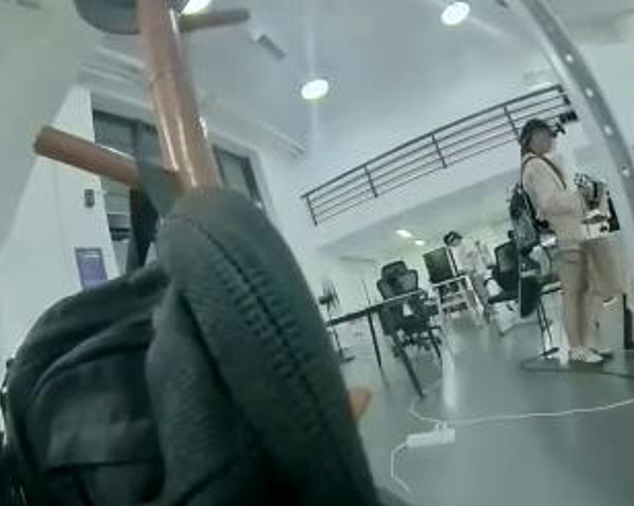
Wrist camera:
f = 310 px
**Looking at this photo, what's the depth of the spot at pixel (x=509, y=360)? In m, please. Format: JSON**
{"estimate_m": 2.10}

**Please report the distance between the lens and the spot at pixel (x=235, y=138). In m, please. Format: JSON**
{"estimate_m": 5.73}

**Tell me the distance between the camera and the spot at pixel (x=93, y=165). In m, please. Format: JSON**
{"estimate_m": 0.16}

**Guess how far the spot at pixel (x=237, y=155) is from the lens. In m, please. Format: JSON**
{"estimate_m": 6.02}

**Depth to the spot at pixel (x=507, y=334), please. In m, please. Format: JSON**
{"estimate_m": 2.97}

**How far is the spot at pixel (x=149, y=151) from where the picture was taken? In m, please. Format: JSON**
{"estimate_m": 4.37}

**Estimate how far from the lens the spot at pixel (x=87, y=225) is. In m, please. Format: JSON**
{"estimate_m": 2.88}

